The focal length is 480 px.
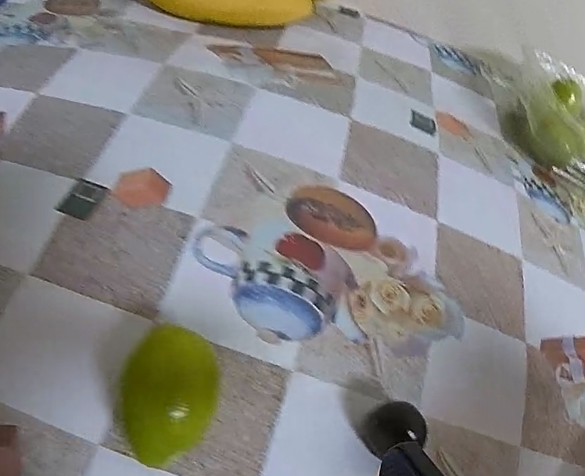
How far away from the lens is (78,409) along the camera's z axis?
0.175m

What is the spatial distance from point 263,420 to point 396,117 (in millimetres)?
242

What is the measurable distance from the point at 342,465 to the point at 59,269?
0.525 feet

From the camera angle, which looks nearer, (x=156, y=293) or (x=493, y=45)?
(x=156, y=293)

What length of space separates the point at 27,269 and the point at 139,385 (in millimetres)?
95

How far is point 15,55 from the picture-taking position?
30.1 centimetres

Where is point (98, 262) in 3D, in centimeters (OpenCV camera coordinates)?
(-9.3, 1.1, 21.8)

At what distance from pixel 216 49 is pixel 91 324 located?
239 mm

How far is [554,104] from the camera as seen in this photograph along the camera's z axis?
1.144ft

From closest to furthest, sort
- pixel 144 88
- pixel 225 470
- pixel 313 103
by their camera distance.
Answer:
1. pixel 225 470
2. pixel 144 88
3. pixel 313 103

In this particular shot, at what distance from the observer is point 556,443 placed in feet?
0.740

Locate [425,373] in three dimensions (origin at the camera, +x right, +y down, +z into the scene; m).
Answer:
(0.069, 0.064, 0.229)

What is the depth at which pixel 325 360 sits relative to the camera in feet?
0.719

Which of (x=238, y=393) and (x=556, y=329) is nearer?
(x=238, y=393)

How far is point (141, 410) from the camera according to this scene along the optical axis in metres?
0.155

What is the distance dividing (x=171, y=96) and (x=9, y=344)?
0.189 m

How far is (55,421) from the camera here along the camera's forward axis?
169mm

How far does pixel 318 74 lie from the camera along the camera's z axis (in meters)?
0.355

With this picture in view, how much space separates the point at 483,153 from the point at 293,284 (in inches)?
8.22

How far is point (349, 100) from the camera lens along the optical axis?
342 mm

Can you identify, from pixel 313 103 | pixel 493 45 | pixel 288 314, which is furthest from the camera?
pixel 493 45

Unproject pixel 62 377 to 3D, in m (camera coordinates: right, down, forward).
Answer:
(-0.096, 0.059, 0.181)

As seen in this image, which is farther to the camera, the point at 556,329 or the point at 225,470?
the point at 556,329
